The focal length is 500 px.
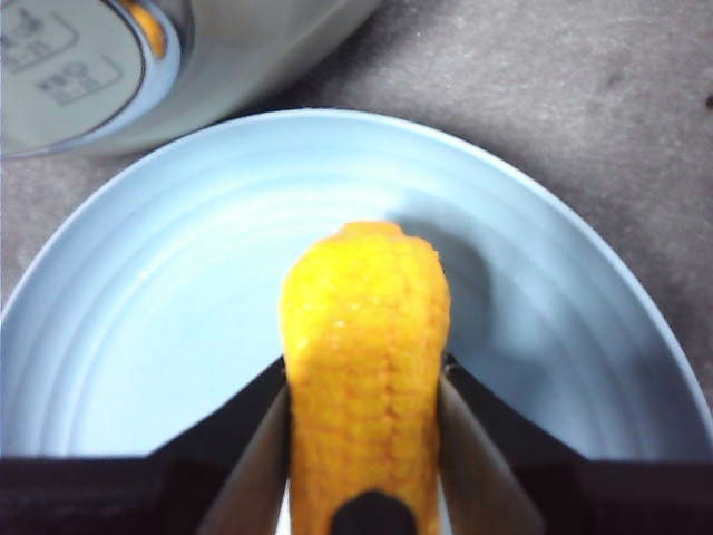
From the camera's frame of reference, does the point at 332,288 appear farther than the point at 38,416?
No

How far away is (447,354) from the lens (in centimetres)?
12.7

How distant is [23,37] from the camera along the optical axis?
0.095 metres

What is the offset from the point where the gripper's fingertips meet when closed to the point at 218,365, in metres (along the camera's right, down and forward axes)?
(-0.045, 0.004, 0.020)

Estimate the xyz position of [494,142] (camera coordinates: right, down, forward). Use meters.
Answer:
(0.037, -0.035, 0.143)

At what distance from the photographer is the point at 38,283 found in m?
0.158

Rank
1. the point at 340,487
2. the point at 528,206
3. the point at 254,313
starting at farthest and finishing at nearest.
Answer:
the point at 254,313 > the point at 528,206 > the point at 340,487

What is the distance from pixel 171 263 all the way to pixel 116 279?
0.019m

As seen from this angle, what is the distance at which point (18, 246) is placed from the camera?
0.192 metres

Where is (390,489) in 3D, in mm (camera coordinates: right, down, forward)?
(5, 41, 93)

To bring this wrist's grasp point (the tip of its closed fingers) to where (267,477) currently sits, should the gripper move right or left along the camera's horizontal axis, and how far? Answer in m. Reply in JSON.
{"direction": "left", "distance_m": 0.019}

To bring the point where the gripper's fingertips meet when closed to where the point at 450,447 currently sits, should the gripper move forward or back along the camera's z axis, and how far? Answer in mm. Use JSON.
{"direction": "back", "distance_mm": 29}

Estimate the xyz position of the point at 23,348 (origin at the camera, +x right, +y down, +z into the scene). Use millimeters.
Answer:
(-109, 26, 160)

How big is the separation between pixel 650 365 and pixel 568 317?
0.80 inches

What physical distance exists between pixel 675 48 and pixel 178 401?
0.568 feet

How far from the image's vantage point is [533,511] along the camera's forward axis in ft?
0.231

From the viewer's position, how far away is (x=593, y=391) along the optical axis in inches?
4.65

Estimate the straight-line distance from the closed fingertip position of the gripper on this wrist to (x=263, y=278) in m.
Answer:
0.043

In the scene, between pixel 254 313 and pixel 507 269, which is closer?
pixel 507 269

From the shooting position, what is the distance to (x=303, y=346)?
10.1cm

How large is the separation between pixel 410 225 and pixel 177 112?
0.069 m

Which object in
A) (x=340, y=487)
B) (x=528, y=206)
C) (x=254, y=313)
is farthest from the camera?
(x=254, y=313)

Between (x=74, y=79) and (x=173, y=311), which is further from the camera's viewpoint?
(x=173, y=311)

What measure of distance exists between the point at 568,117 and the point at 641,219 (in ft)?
0.110

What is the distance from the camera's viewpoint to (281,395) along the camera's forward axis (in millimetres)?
104

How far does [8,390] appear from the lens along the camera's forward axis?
6.29 inches
